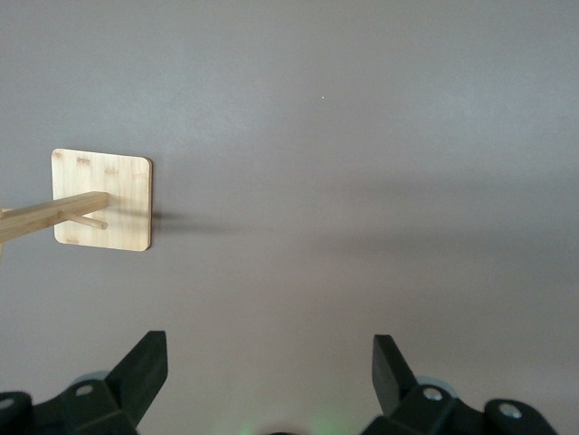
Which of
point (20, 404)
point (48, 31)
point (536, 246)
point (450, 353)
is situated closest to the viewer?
point (20, 404)

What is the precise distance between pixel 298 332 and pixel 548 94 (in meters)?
0.58

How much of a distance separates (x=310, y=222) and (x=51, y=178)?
0.45 metres

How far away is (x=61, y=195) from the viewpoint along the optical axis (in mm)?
582

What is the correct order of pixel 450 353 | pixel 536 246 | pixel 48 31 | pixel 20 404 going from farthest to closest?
pixel 450 353 → pixel 536 246 → pixel 48 31 → pixel 20 404

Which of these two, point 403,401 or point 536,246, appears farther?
point 536,246

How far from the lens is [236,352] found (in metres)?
0.65

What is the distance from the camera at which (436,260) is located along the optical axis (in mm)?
615

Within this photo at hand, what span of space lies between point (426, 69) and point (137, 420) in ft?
1.94

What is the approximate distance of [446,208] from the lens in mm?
596

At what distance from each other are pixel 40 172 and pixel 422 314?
27.91 inches

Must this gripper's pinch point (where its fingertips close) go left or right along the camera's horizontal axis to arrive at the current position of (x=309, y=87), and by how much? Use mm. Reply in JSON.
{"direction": "right", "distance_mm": 38}

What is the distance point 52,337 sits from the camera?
649 mm

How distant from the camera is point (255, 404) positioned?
67.7 centimetres

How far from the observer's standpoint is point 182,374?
66.4cm

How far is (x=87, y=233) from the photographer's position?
0.60 m

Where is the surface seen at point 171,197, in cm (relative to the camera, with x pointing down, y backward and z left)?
(-4.1, -59.3, 20.5)

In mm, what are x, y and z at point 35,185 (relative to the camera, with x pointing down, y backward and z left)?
(-61, -589, 435)

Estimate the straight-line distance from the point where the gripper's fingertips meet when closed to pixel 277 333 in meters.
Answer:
0.50

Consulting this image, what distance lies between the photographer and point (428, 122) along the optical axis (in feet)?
1.86

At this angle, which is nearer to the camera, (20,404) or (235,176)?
(20,404)

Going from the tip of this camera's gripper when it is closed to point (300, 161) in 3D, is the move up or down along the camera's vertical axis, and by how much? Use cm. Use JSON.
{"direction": "up", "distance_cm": 16.1}

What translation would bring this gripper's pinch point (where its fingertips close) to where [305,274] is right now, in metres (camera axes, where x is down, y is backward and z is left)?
(0.031, -0.456, -0.033)

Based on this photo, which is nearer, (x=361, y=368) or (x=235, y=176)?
(x=235, y=176)

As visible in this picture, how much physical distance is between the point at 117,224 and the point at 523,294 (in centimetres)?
72.7

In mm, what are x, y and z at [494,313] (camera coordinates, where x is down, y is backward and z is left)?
(167, -636, -369)

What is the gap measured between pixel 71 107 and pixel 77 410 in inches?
23.73
